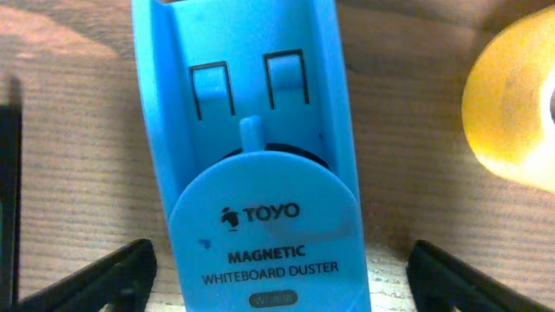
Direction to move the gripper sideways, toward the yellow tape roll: right.
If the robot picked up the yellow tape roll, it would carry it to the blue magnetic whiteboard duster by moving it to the left in the frame.
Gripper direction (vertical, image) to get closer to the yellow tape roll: up.
